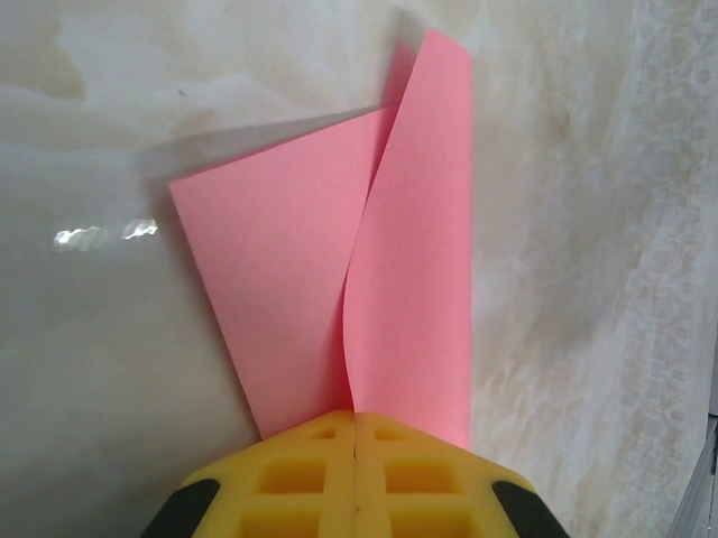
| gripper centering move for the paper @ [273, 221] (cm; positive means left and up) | +1.4, +4.7 |
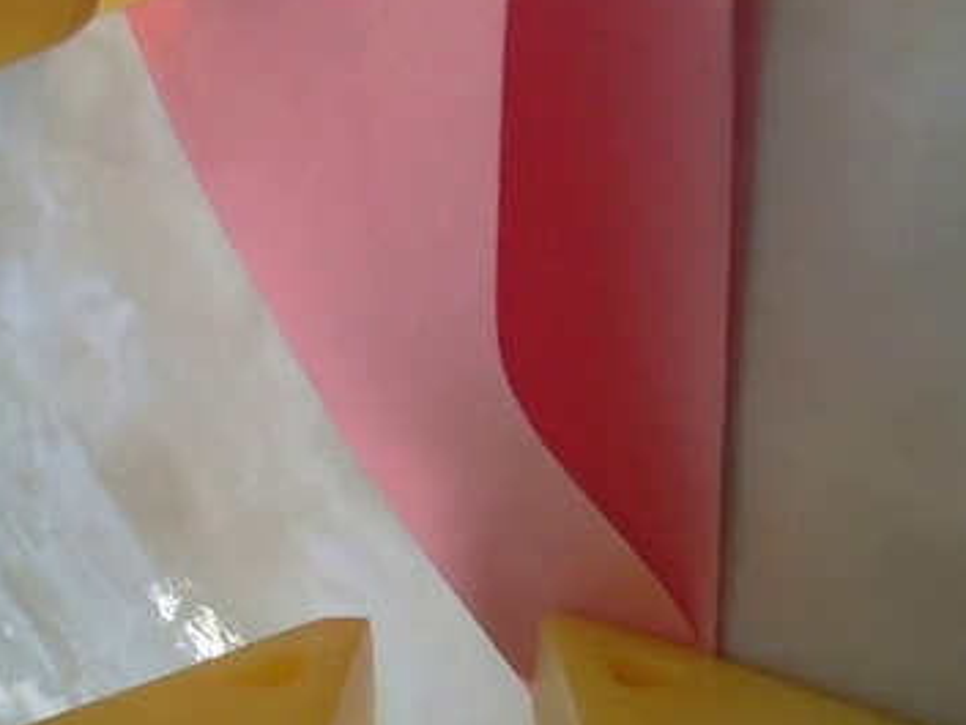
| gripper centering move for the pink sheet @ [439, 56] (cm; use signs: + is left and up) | +0.2, +5.0 |
